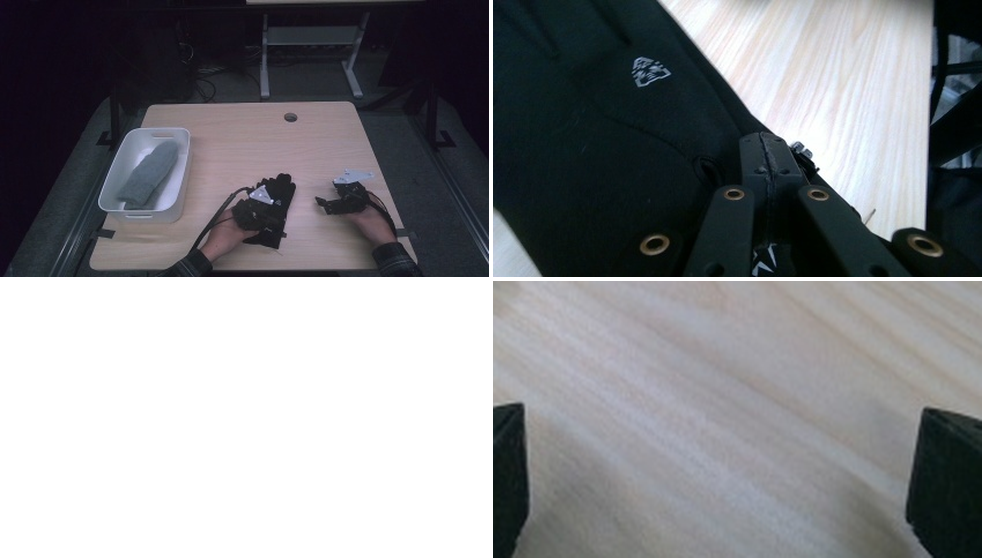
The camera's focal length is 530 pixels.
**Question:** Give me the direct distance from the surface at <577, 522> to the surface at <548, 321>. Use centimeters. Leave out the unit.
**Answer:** 5.0

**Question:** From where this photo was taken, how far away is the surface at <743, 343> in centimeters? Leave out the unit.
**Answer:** 13.0

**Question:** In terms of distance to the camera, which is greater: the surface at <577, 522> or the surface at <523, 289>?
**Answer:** surface at <523, 289>

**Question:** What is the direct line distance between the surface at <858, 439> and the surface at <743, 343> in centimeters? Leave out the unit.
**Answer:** 3.4

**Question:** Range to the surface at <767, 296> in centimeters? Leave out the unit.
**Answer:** 13.6

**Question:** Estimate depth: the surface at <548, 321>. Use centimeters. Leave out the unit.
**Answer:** 12.4

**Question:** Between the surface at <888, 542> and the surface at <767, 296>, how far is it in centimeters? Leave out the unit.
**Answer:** 6.4

